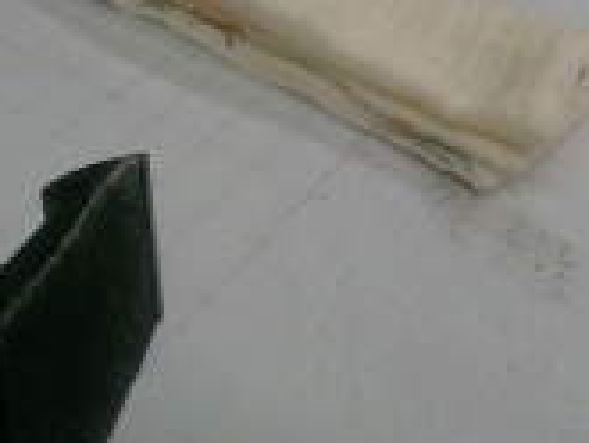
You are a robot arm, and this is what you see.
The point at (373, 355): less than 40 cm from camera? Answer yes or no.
yes

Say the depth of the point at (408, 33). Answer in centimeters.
24.6 cm

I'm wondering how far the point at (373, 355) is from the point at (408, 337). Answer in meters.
0.011 m

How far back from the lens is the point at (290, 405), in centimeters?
17.9 cm

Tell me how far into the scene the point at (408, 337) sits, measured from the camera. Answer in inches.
7.5 in

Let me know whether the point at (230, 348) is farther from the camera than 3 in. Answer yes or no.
yes

